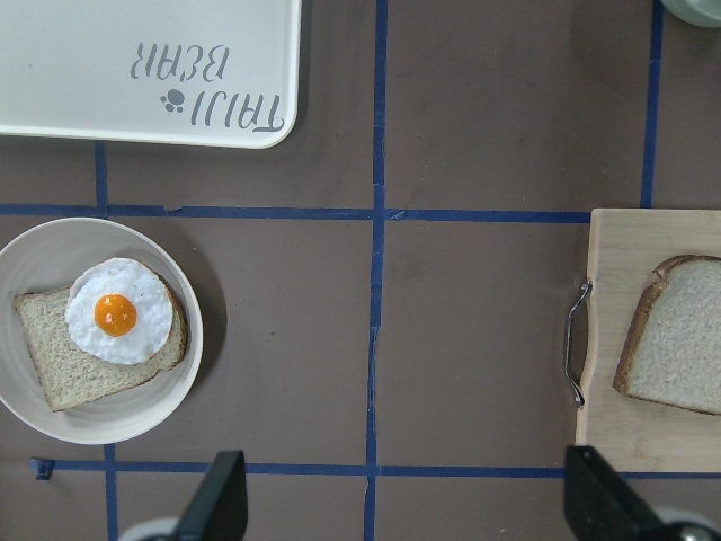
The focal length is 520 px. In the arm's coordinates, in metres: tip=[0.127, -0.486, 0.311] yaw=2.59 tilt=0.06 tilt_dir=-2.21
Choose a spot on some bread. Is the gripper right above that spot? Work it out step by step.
Bread: at (669, 365)
Spot straight below the gripper: (375, 317)
Error right in the picture: about 0.257 m
Error up in the picture: about -0.045 m
Picture right, in the arm's axes = (cos(yaw), sin(yaw)) = (cos(2.59), sin(2.59)) = (-0.852, 0.524)
Picture up, in the arm's axes = (-sin(yaw), cos(yaw)) = (-0.524, -0.852)
Move = error right * picture right + error up * picture up = 0.257 * (-0.852, 0.524) + (-0.045) * (-0.524, -0.852) = (-0.195, 0.173) m
New position = tip + move = (0.127, -0.486) + (-0.195, 0.173) = (-0.068, -0.313) m
Distance to move = sqrt((-0.195)^2 + 0.173^2) = 0.261 m
Lined up (within 0.02 m)? 0.261 >= 0.02, so no
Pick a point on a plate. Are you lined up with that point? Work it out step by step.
Plate: at (51, 254)
Spot straight below the gripper: (375, 317)
Error right in the picture: about -0.281 m
Error up in the picture: about 0.063 m
Picture right, in the arm's axes = (cos(yaw), sin(yaw)) = (cos(2.59), sin(2.59)) = (-0.852, 0.524)
Picture up, in the arm's axes = (-sin(yaw), cos(yaw)) = (-0.524, -0.852)
Move = error right * picture right + error up * picture up = -0.281 * (-0.852, 0.524) + 0.063 * (-0.524, -0.852) = (0.206, -0.201) m
New position = tip + move = (0.127, -0.486) + (0.206, -0.201) = (0.333, -0.687) m
Distance to move = sqrt(0.206^2 + (-0.201)^2) = 0.288 m
Lined up (within 0.02 m)? 0.288 >= 0.02, so no
